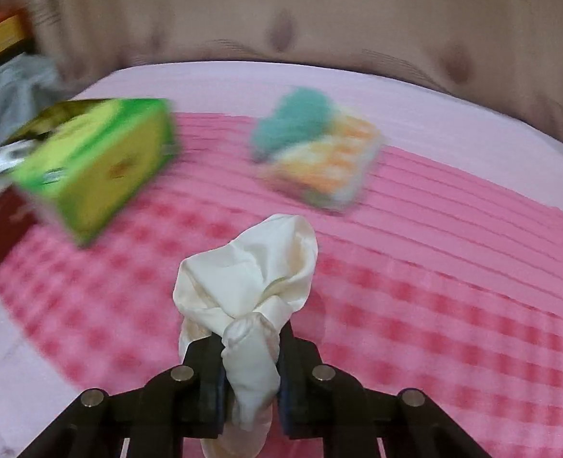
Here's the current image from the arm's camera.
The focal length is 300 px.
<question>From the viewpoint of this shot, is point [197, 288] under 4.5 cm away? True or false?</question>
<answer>False</answer>
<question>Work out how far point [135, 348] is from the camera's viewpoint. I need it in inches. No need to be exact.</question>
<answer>6 in</answer>
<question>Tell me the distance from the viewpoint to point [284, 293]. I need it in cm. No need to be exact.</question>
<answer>11 cm</answer>
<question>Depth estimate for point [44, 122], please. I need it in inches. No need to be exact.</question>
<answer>12 in</answer>
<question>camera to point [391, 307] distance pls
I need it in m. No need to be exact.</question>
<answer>0.16 m</answer>
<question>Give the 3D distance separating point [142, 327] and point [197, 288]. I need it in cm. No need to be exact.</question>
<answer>8 cm</answer>
